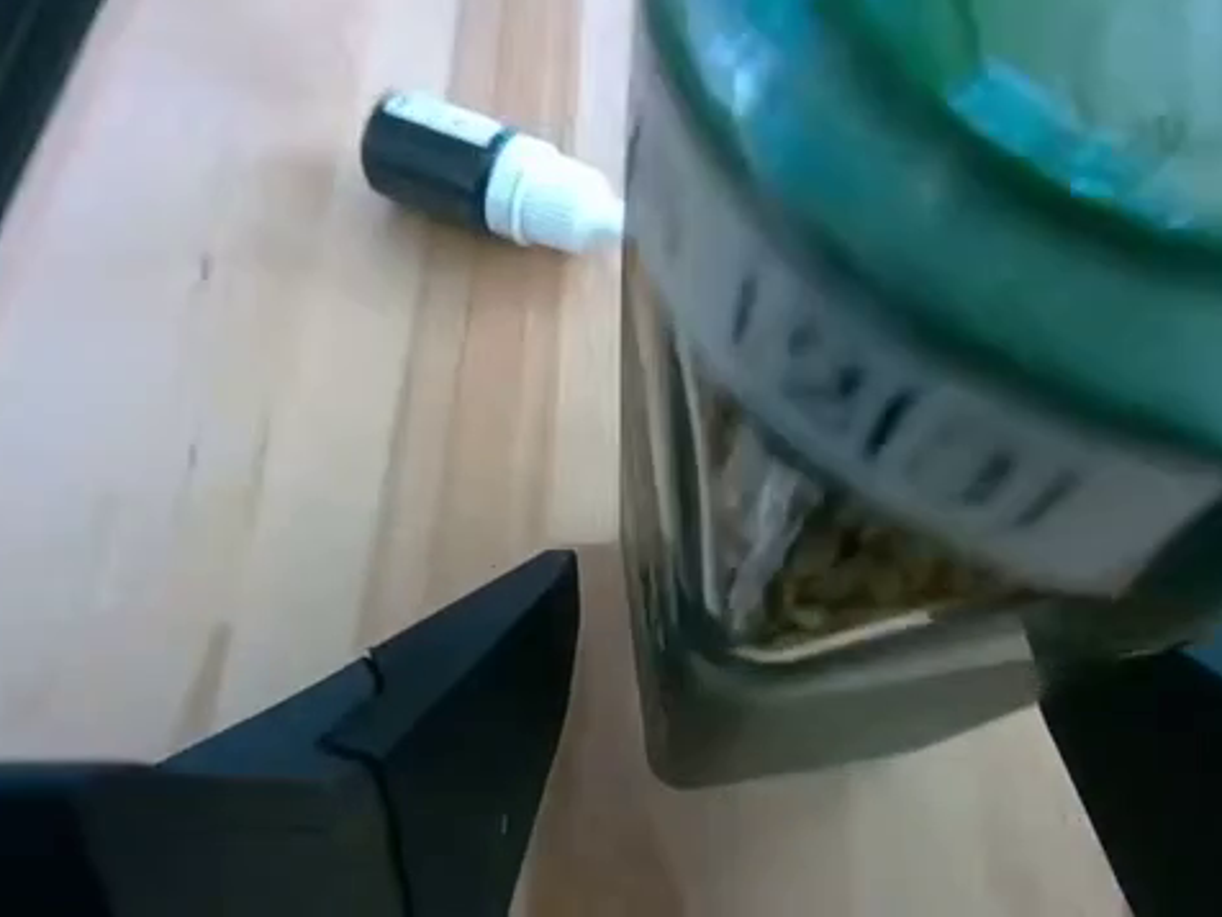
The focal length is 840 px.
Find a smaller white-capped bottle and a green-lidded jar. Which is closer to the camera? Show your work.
Smaller white-capped bottle: pixel (447, 160), depth: about 14.0 cm
Green-lidded jar: pixel (1092, 304), depth: about 4.3 cm
Depths: 4.3 < 14.0
Closer to the camera: green-lidded jar
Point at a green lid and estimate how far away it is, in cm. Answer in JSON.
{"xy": [1184, 199], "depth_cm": 4.4}
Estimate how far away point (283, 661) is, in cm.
11.8
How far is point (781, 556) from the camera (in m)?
0.061
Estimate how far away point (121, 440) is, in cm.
12.9
